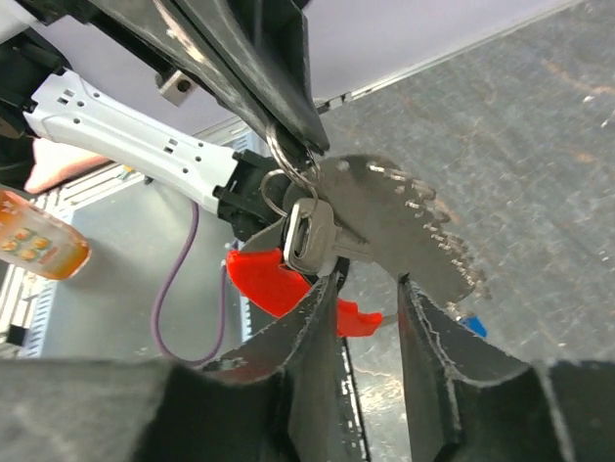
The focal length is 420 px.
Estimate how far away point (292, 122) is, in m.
0.126
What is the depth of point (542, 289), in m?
0.440
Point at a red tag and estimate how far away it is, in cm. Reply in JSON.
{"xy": [274, 286], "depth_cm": 17.1}
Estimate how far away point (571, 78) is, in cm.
56.4
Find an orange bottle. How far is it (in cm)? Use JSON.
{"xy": [6, 225], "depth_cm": 57.6}
